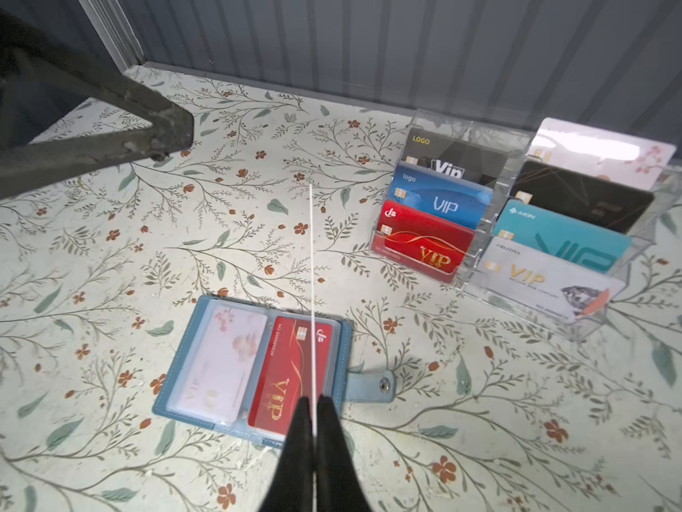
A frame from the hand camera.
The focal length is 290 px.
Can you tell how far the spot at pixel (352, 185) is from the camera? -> 369 millimeters.
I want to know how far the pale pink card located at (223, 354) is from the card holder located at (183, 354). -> 39 millimeters.
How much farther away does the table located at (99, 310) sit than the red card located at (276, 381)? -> 44 millimeters.
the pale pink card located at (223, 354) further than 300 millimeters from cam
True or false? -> False.
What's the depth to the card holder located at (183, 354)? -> 255 millimeters.
